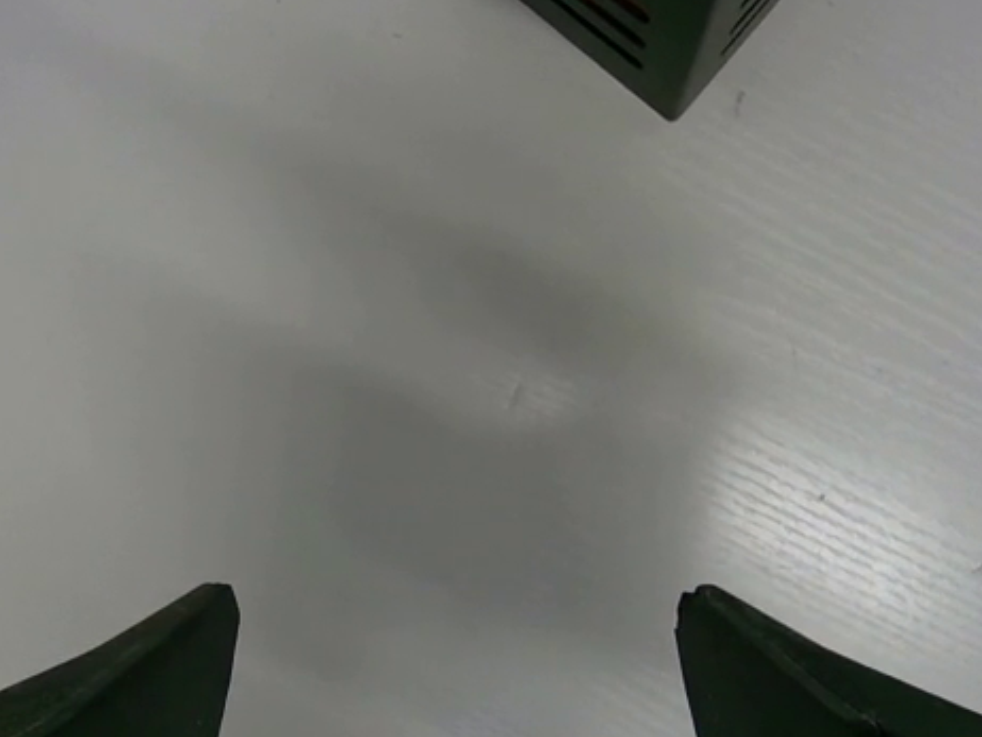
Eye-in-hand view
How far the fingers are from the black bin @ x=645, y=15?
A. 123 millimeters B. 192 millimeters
A. 123 millimeters
